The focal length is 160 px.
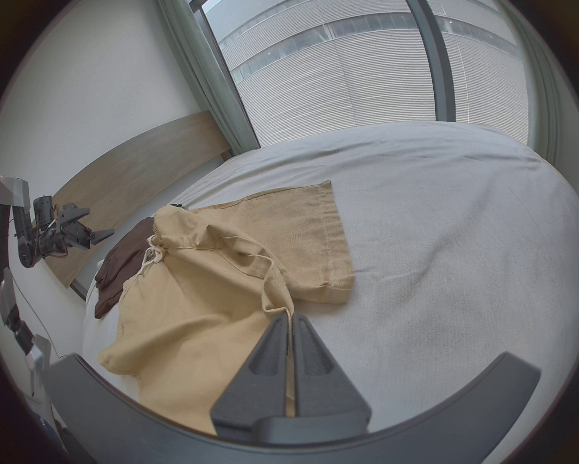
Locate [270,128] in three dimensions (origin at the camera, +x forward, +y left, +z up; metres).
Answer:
(1.096, 0.145, 0.817)

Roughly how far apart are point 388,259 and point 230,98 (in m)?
1.372

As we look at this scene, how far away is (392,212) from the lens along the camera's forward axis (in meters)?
0.176

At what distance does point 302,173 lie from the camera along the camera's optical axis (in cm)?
37.1

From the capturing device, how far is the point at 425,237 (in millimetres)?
132

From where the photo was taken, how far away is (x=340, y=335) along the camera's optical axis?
10.2 cm

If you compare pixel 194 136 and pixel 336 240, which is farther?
pixel 194 136

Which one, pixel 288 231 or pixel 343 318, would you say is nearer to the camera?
pixel 343 318

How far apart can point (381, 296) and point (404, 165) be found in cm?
28.2

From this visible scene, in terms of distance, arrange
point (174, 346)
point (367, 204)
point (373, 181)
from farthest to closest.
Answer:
point (373, 181) > point (367, 204) > point (174, 346)

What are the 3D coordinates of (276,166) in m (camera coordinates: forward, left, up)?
(0.491, 0.041, 0.214)

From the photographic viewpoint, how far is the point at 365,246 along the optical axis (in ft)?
0.510

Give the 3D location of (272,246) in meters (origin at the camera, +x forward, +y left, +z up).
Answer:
(0.202, 0.022, -0.018)

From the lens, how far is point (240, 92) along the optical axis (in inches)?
37.21

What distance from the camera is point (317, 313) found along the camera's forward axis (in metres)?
0.122

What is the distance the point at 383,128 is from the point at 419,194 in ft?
2.051

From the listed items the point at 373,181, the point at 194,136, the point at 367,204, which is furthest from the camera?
the point at 194,136

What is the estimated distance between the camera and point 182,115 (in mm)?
894

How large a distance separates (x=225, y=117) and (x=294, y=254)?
133.3 centimetres

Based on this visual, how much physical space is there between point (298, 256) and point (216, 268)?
0.089 metres

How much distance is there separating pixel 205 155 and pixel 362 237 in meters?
1.278

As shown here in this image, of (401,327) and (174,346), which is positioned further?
(174,346)

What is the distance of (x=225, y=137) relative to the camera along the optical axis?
115.1cm
